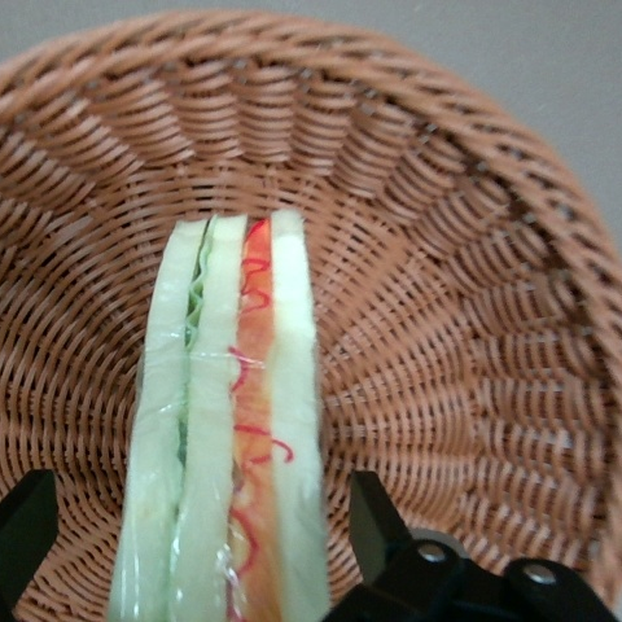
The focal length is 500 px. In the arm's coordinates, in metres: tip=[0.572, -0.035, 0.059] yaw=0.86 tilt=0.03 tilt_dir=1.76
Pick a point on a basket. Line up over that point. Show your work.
Basket: at (449, 195)
Where the gripper would land: (207, 478)
Offset right in the image ≈ 0.085 m
Offset up in the image ≈ 0.092 m
Image right, in the arm's axes = (cos(yaw), sin(yaw)) = (cos(0.86), sin(0.86)) = (0.652, 0.758)
Image up, in the arm's axes = (-sin(yaw), cos(yaw)) = (-0.758, 0.652)
Move = offset right * image right + offset up * image up = 0.085 * (0.652, 0.758) + 0.092 * (-0.758, 0.652) = (-0.014, 0.124) m
New position = tip + move = (0.572, -0.035) + (-0.014, 0.124) = (0.558, 0.089) m
Length of the move = sqrt((-0.014)^2 + 0.124^2) = 0.125 m
Lined up before moving (within 0.02 m)? 0.125 >= 0.02, so no
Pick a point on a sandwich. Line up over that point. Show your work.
Sandwich: at (228, 454)
Where the gripper would land: (207, 478)
Offset right in the image ≈ 0.008 m
Offset up in the image ≈ 0.023 m
Image right, in the arm's axes = (cos(yaw), sin(yaw)) = (cos(0.86), sin(0.86)) = (0.652, 0.758)
Image up, in the arm's axes = (-sin(yaw), cos(yaw)) = (-0.758, 0.652)
Move = offset right * image right + offset up * image up = 0.008 * (0.652, 0.758) + 0.023 * (-0.758, 0.652) = (-0.012, 0.021) m
New position = tip + move = (0.572, -0.035) + (-0.012, 0.021) = (0.560, -0.014) m
Length of the move = sqrt((-0.012)^2 + 0.021^2) = 0.024 m
Lined up before moving (within 0.02 m)? 0.024 >= 0.02, so no
